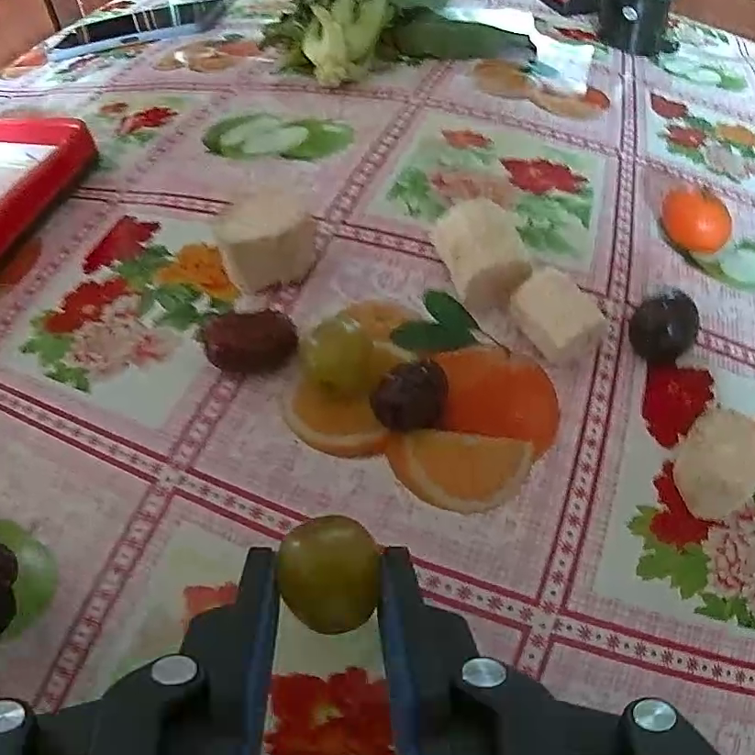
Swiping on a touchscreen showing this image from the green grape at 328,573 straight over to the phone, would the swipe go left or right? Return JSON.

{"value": "left"}

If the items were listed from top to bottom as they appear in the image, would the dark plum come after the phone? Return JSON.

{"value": "yes"}

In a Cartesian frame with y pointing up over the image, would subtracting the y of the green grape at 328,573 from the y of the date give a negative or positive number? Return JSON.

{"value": "positive"}

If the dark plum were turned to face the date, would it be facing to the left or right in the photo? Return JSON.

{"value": "left"}

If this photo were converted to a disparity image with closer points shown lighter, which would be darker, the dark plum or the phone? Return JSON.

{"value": "the phone"}

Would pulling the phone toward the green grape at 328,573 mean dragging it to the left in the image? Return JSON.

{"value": "no"}

